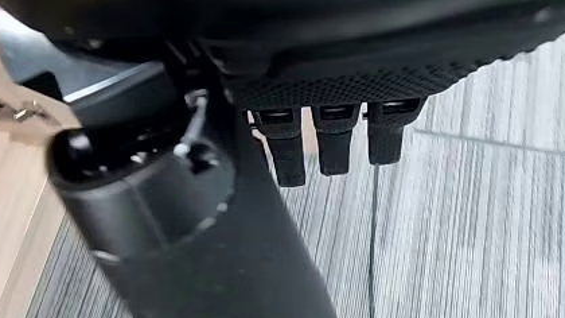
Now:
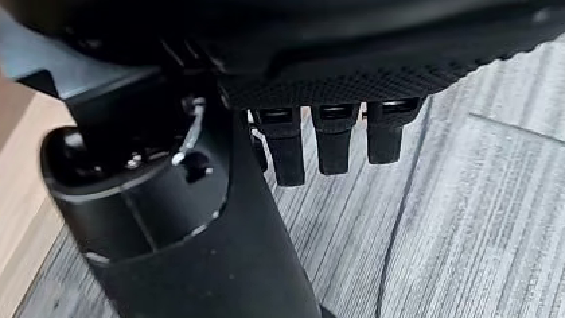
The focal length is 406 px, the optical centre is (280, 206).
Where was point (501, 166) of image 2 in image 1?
[453, 173]
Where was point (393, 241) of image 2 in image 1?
[372, 262]
